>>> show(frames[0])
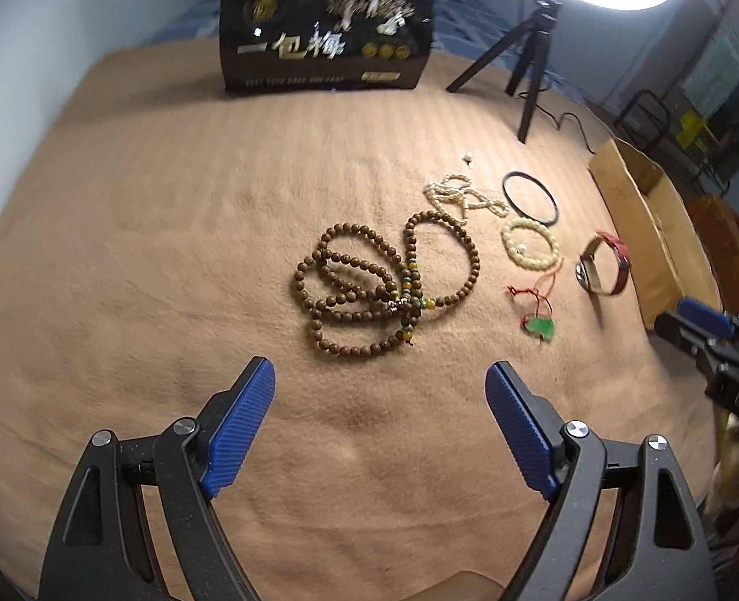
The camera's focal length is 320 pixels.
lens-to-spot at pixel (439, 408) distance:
19 cm
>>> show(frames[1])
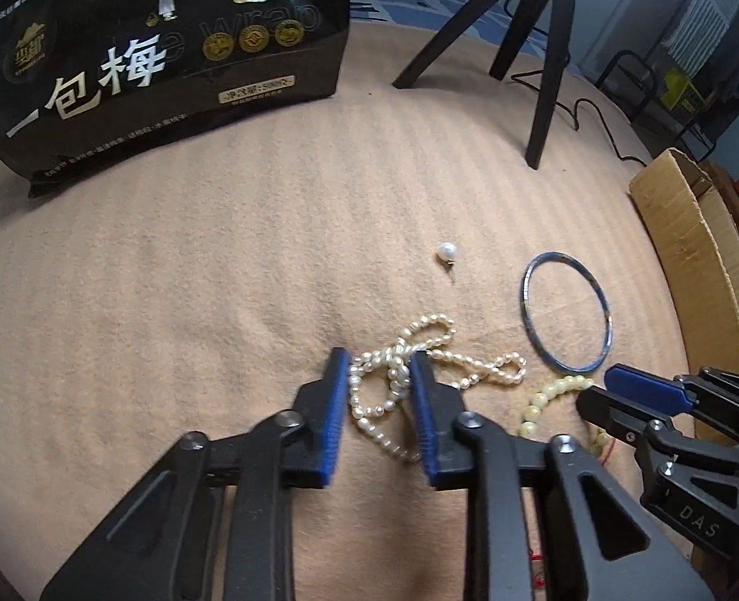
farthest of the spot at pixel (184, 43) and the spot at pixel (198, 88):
the spot at pixel (198, 88)
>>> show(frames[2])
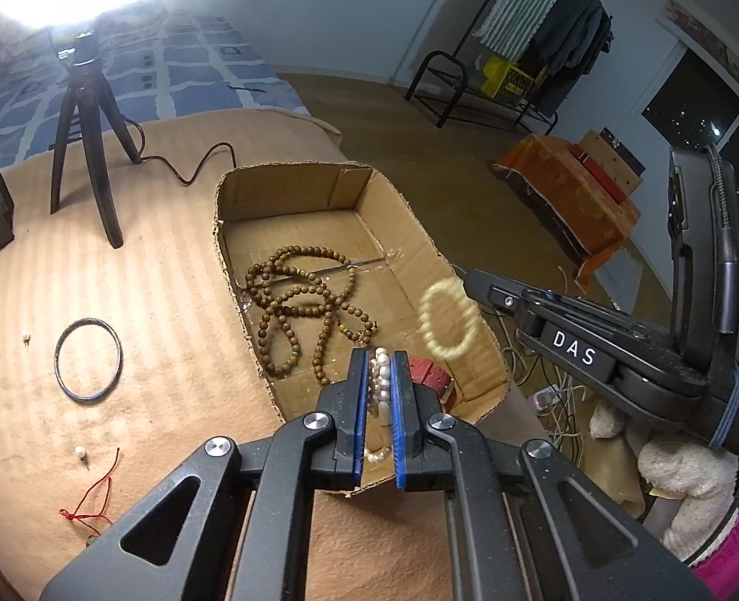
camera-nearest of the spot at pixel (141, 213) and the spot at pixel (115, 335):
the spot at pixel (115, 335)
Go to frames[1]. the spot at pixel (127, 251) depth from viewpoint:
12 cm
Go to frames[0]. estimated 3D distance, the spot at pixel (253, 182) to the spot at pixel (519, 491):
31 cm
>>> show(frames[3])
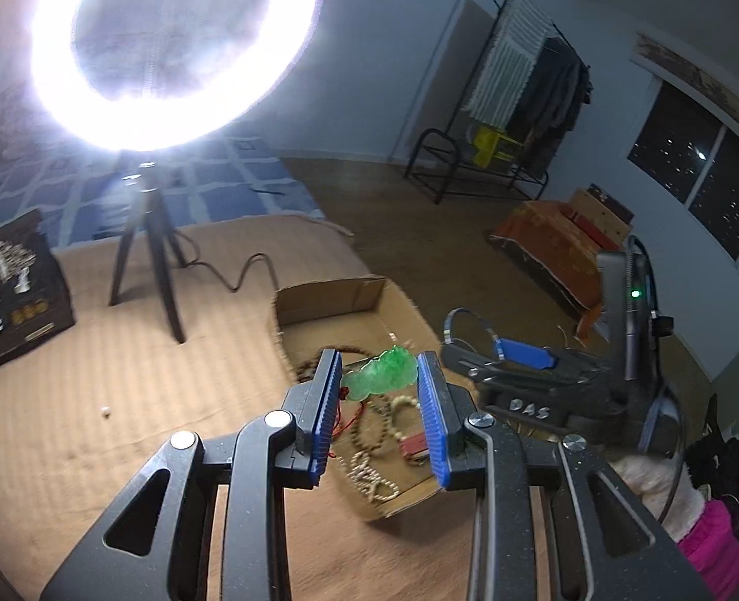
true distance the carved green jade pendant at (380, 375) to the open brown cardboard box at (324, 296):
28 cm
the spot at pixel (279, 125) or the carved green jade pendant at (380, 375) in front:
the carved green jade pendant at (380, 375)
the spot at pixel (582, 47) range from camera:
175 cm
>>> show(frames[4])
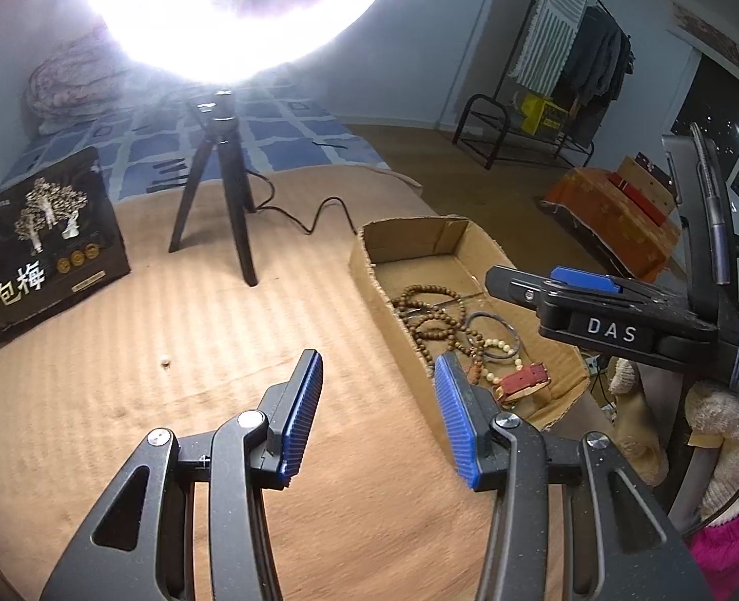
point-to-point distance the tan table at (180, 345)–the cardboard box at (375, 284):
20 cm
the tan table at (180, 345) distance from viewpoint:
26 cm
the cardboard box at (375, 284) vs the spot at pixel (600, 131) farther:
the spot at pixel (600, 131)
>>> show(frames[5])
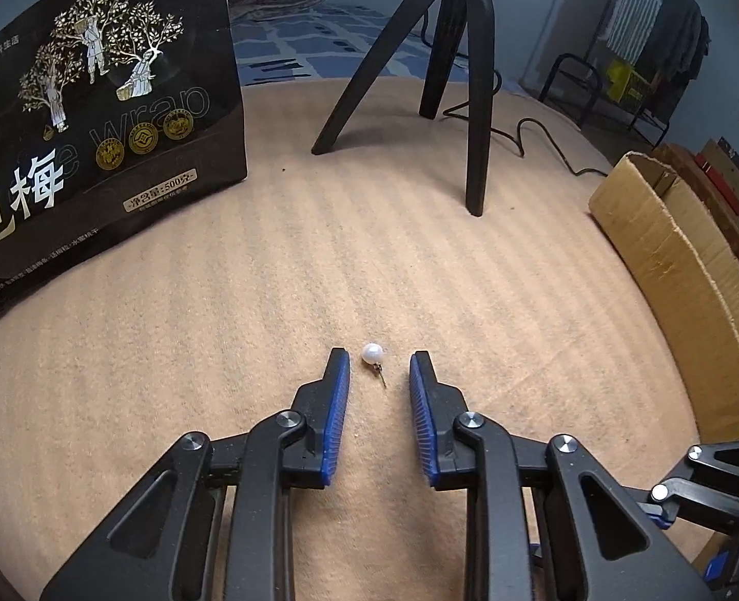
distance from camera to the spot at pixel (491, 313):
15 cm
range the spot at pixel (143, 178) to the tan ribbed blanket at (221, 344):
10 cm
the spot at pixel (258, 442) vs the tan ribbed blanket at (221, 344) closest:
the spot at pixel (258, 442)
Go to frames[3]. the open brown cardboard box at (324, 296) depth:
39 cm
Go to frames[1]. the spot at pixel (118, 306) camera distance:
11 cm
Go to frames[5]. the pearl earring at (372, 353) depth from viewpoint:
13 cm
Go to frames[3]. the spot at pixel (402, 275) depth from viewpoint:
114 cm
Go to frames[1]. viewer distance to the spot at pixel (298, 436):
8 cm
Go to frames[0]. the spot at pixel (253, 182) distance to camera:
23 cm
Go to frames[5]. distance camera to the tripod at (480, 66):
14 cm
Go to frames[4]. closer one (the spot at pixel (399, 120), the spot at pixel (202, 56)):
the spot at pixel (202, 56)
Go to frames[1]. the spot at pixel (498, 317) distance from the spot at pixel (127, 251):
18 cm
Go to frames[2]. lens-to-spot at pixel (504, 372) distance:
23 cm
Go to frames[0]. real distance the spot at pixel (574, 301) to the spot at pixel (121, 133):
49 cm
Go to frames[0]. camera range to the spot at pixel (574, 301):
24 cm
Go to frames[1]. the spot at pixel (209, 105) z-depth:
14 cm
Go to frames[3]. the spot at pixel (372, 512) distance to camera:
22 cm
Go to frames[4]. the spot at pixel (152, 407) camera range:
22 cm
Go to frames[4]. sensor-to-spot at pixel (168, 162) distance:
47 cm
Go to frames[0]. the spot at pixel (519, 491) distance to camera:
17 cm
